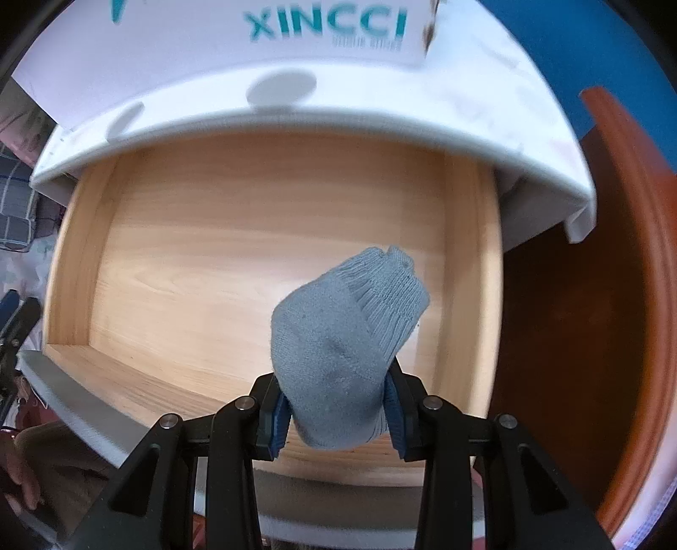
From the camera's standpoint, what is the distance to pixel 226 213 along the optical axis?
243 mm

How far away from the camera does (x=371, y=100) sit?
0.270 feet

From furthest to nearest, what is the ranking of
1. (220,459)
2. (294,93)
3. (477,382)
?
1. (477,382)
2. (294,93)
3. (220,459)

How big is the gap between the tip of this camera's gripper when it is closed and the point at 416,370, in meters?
0.104

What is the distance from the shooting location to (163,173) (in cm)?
25.7

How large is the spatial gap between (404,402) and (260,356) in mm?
170

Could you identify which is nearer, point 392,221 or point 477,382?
point 477,382

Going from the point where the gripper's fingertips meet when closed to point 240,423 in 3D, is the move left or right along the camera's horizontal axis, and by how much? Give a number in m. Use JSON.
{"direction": "left", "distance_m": 0.029}

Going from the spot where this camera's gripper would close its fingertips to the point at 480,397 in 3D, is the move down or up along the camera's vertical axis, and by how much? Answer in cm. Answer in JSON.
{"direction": "down", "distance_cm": 2.7}

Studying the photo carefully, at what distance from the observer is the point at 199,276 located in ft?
0.763

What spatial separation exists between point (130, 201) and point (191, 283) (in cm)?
17.4

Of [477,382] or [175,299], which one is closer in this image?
[477,382]

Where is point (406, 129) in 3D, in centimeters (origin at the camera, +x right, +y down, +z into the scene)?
(2.7, -5.9, 8.3)

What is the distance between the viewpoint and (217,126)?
0.286 feet

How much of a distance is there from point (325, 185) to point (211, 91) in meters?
0.164

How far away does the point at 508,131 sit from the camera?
0.265 feet

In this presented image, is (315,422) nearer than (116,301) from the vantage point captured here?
Yes

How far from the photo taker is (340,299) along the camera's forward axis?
0.093 meters

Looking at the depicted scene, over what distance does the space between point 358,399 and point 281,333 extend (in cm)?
3.8

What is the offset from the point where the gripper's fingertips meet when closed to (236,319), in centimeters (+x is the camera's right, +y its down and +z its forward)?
(-9.2, -0.6, 9.6)

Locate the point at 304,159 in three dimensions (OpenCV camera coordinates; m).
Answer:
(-0.033, -0.134, 0.251)

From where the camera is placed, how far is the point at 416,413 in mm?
71

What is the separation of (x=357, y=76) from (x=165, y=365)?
289 mm

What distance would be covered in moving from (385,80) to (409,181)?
0.546 feet

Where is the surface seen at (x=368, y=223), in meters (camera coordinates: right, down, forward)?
(0.031, -0.058, 0.234)

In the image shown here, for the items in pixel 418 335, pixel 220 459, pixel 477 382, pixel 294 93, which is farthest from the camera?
pixel 418 335

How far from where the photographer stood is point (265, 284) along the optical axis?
0.228 m
